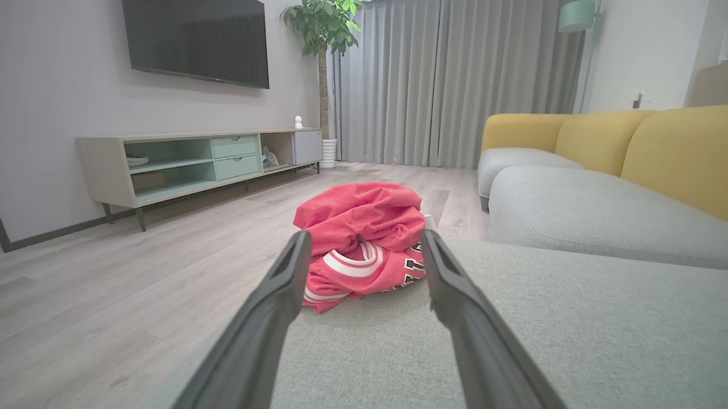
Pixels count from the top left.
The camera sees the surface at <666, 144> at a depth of 1.1 metres.
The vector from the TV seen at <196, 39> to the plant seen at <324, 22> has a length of 1.5 metres.
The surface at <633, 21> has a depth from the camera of 1.9 metres.
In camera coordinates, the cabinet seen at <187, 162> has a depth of 1.7 metres.
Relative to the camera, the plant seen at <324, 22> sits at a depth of 2.8 metres.
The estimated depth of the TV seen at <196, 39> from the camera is 1.9 metres.
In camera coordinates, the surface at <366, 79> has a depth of 3.7 metres.
